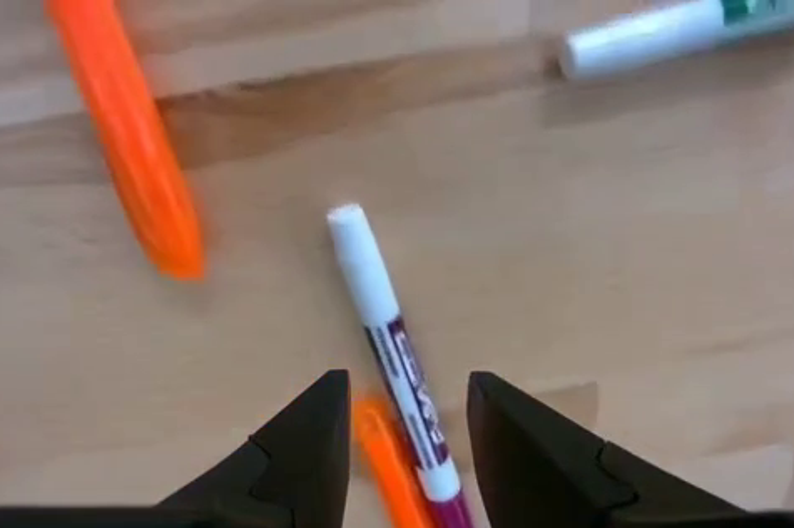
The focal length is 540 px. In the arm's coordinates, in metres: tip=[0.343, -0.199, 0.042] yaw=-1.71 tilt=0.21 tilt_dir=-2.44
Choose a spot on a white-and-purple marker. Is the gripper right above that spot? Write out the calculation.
White-and-purple marker: pixel (398, 366)
Going straight down, the gripper lands at: (390, 325)
Offset right in the picture ≈ 0.003 m
Offset up in the picture ≈ -0.013 m
Picture right, in the arm's axes = (cos(yaw), sin(yaw)) = (cos(-1.71), sin(-1.71)) = (-0.139, -0.990)
Picture up, in the arm's axes = (-sin(yaw), cos(yaw)) = (0.990, -0.139)
Move = offset right * picture right + offset up * picture up = 0.003 * (-0.139, -0.990) + (-0.013) * (0.990, -0.139) = (-0.013, -0.001) m
New position = tip + move = (0.343, -0.199) + (-0.013, -0.001) = (0.330, -0.200) m
Length of the move = sqrt((-0.013)^2 + (-0.001)^2) = 0.013 m
Lined up (within 0.02 m)? 0.013 < 0.02, so yes
